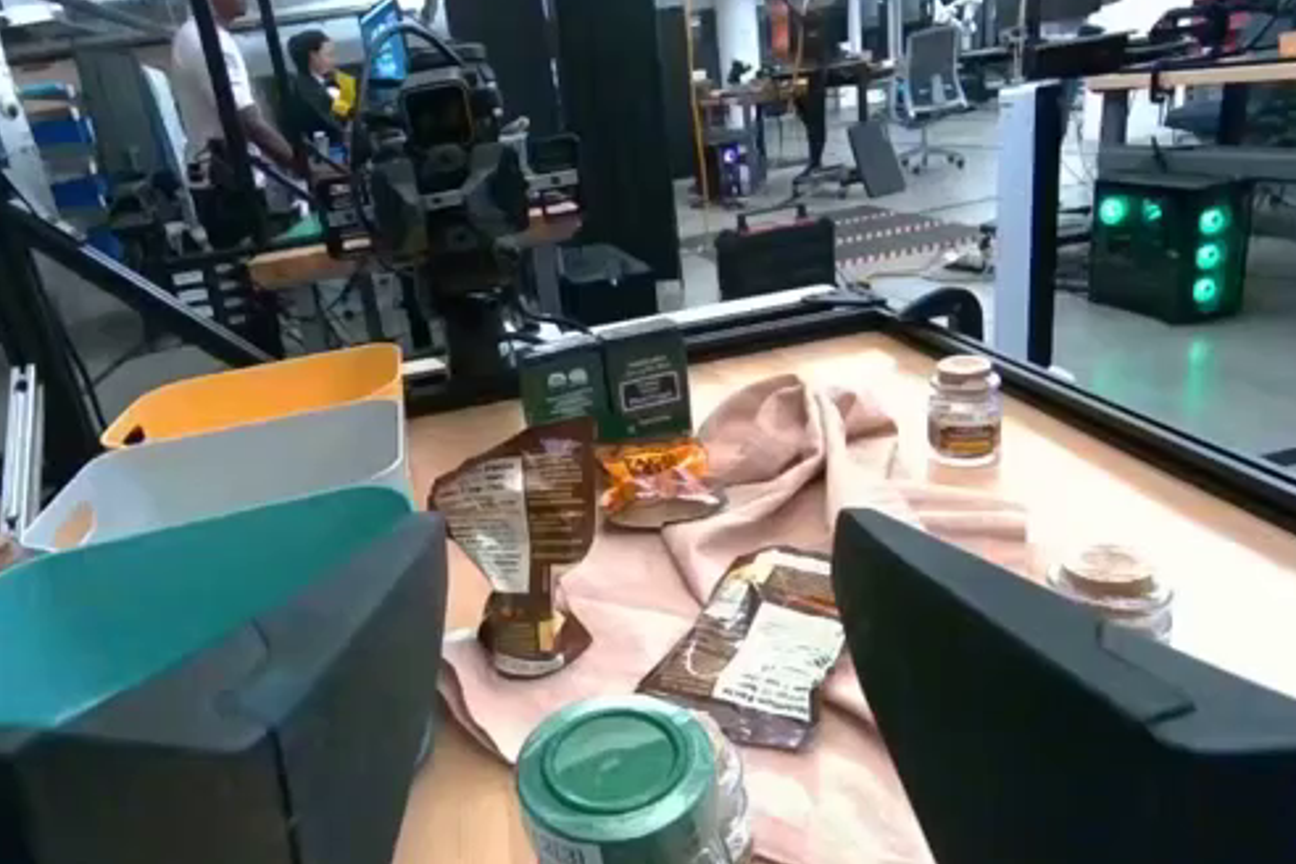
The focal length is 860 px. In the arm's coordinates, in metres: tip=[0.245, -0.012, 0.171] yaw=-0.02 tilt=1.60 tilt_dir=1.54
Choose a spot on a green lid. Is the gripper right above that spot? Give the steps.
Green lid: pixel (617, 757)
Where the gripper would land: below the picture
Error right in the picture ~ -0.010 m
Error up in the picture ~ 0.054 m
Picture right, in the arm's axes = (cos(yaw), sin(yaw)) = (cos(-0.02), sin(-0.02)) = (1.000, -0.020)
Picture up, in the arm's axes = (-sin(yaw), cos(yaw)) = (0.020, 1.000)
Move = error right * picture right + error up * picture up = -0.010 * (1.000, -0.020) + 0.054 * (0.020, 1.000) = (-0.009, 0.054) m
Goal = tip + move = (0.245, -0.012) + (-0.009, 0.054) = (0.236, 0.042) m
Distance to move = sqrt((-0.009)**2 + 0.054**2) = 0.055 m
Lined up (within 0.02 m)? 0.055 >= 0.02, so no
